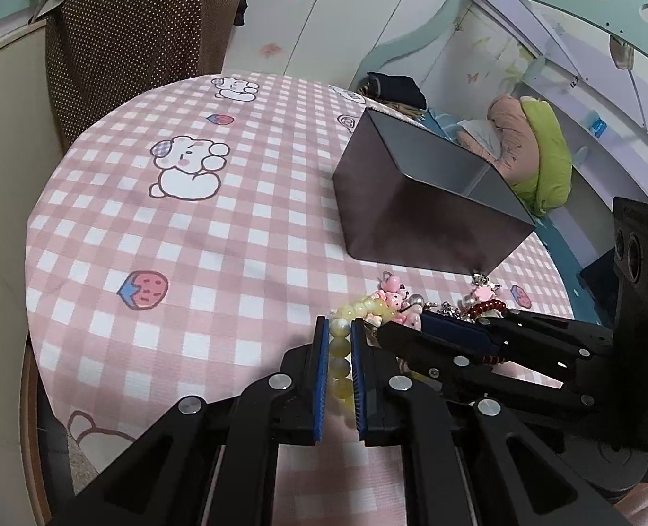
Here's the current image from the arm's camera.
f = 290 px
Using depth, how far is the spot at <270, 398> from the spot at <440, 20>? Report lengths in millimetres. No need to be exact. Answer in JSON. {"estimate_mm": 1788}
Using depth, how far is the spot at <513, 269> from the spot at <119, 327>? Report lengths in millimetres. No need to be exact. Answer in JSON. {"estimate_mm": 333}
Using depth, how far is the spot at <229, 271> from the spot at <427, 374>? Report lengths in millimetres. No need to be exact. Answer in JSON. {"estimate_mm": 110}
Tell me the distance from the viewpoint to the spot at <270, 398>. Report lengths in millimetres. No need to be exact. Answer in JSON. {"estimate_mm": 73}
